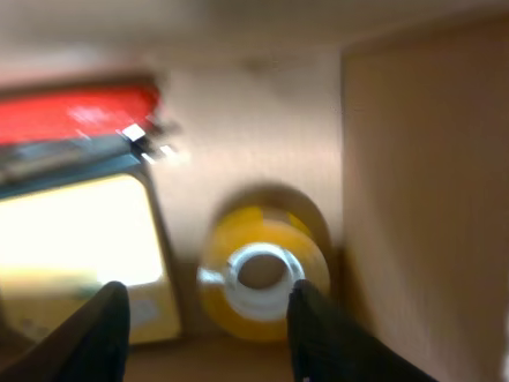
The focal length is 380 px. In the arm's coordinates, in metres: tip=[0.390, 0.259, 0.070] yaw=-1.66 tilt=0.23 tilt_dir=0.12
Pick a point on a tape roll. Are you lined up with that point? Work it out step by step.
Tape roll: pixel (257, 232)
Where the gripper would land: (213, 216)
Gap right in the image ≈ 0.019 m
Gap up in the image ≈ -0.002 m
Image right, in the arm's axes = (cos(yaw), sin(yaw)) = (cos(-1.66), sin(-1.66)) = (-0.089, -0.996)
Image up, in the arm's axes = (-sin(yaw), cos(yaw)) = (0.996, -0.089)
Move = gap right * image right + gap up * image up = 0.019 * (-0.089, -0.996) + (-0.002) * (0.996, -0.089) = (-0.004, -0.019) m
Goal = tip + move = (0.390, 0.259) + (-0.004, -0.019) = (0.386, 0.240) m
Length of the move = sqrt((-0.004)^2 + (-0.019)^2) = 0.019 m
Lined up (within 0.02 m)? 0.019 < 0.02, so yes
